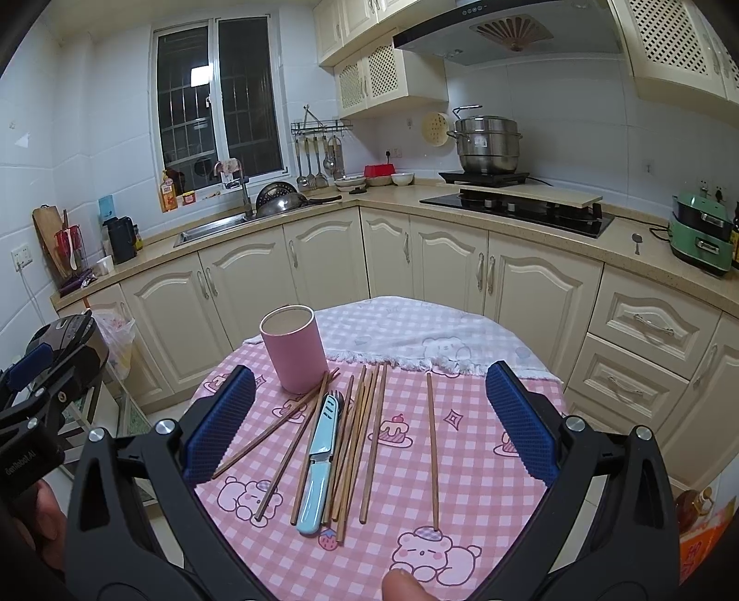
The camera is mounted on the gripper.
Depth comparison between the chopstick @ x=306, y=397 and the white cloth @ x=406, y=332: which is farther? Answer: white cloth
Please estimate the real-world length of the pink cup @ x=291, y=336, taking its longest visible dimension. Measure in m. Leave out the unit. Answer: 0.128
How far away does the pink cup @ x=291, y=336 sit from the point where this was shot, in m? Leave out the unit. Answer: 0.352
